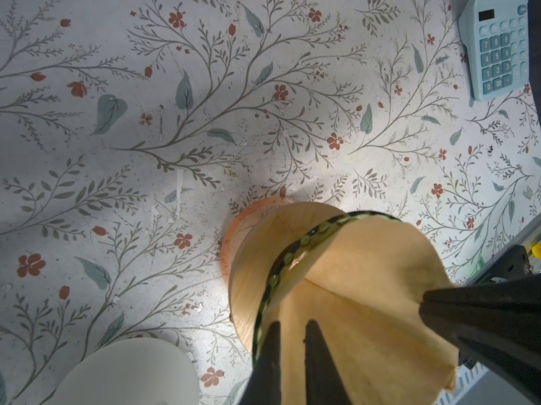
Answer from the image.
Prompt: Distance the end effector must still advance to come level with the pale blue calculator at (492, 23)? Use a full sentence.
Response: Moving straight along its axis, the tool tip reaches the level of the pale blue calculator at (492, 23) after 32 centimetres.

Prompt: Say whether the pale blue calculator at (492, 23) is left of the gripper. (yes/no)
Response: no

